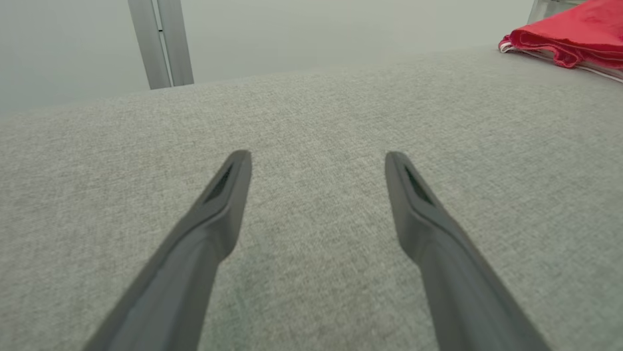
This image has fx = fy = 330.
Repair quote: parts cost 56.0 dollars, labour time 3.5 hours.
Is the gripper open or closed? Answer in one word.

Open

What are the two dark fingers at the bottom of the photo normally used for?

Gripping and picking up objects

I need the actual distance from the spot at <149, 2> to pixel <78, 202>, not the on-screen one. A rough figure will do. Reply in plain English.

Measured in 3D, the distance from the spot at <149, 2> to pixel <78, 202> is 47 cm.

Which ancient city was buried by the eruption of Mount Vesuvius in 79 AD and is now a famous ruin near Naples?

The city was Pompeii.

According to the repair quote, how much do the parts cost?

The parts cost 56.0 dollars.

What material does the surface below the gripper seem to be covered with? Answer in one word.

Fabric

